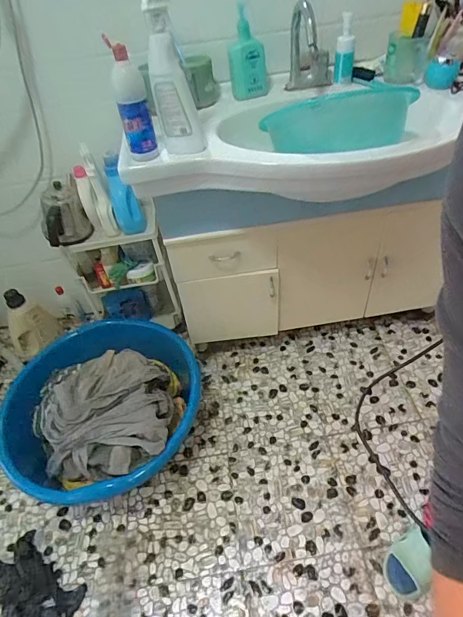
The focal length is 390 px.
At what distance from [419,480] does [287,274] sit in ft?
2.23

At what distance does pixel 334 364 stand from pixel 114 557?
2.873 ft

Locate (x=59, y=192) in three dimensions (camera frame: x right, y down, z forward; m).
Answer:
(-0.475, -0.319, 1.073)

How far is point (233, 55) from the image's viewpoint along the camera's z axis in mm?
934

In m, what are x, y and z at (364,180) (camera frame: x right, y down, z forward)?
(0.278, -0.269, 0.813)

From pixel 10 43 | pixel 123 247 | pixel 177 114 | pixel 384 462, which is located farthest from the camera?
pixel 123 247

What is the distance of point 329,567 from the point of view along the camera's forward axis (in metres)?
0.95

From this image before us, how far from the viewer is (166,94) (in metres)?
0.75

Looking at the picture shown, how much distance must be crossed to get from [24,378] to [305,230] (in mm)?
932

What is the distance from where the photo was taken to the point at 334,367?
53.28 inches

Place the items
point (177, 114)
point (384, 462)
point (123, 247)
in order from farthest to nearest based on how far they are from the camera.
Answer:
point (123, 247)
point (384, 462)
point (177, 114)

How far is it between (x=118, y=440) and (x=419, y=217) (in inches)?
39.04

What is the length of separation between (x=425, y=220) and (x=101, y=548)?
124.1cm

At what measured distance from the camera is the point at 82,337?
48.96 inches

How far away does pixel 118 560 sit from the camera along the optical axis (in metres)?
1.00

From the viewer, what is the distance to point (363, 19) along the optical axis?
927 mm

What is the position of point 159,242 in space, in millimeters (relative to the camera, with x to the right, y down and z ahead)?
(-221, -200, 1185)

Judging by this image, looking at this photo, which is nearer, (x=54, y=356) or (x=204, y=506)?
(x=204, y=506)

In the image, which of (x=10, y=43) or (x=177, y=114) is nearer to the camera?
(x=177, y=114)

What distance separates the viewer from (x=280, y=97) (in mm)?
1032

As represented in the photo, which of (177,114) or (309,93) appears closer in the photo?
(177,114)

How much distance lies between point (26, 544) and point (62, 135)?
4.026ft

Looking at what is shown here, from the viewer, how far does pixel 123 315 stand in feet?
4.72
